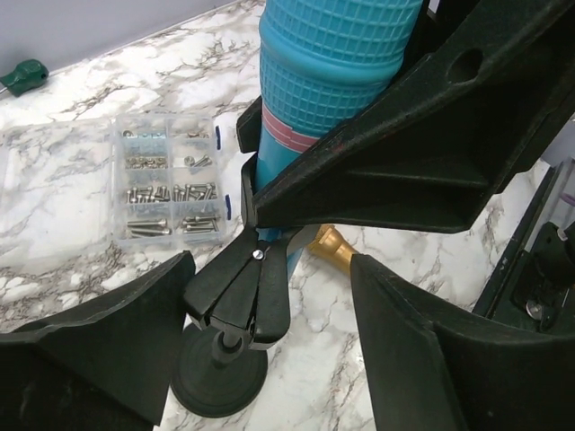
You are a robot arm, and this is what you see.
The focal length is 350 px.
Q: In this wrist-cam shot, is the gold microphone right of the fingers? Write 1 for yes and 0 for no.
A: 1
Q: After going 100 mm forward, am I still short of the gold microphone? Write 1 for yes and 0 for no.
A: 1
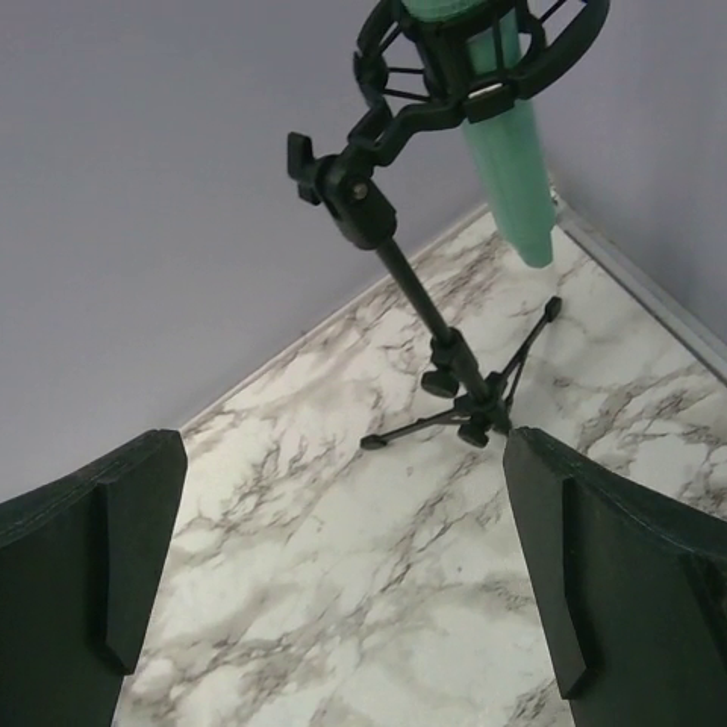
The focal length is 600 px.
Q: In this wrist-cam shot, is the green microphone @ (503, 143) right of the fingers? Write 1 for yes and 0 for no.
A: 1
Q: After going 92 mm forward, am I still short of the green microphone @ (503, 143)? Write 1 for yes and 0 for no.
A: 1
